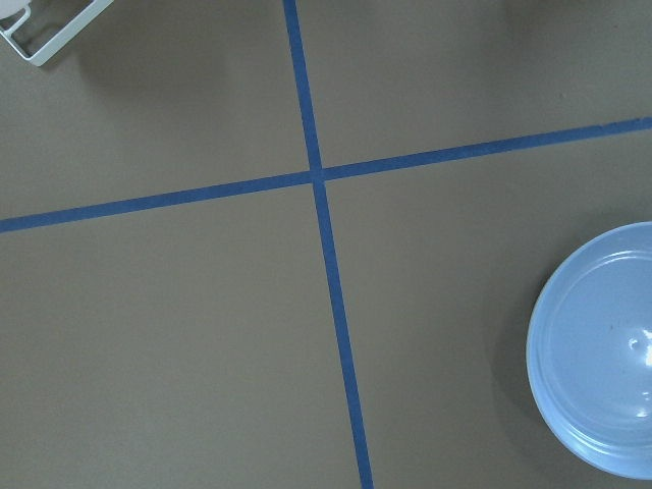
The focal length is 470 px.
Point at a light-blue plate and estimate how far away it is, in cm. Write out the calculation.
Position in the image: (601, 351)
Opposite edges: (588, 241), (588, 464)
Apparent size = 464 − 241 = 223 px
True size ≈ 17.4 cm
Distance from the camera = focal length × true size / apparent size = 470 × 17.4 / 223 = 36.7 cm
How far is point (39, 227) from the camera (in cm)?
38.1
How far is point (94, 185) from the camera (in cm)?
38.1
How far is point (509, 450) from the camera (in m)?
0.394
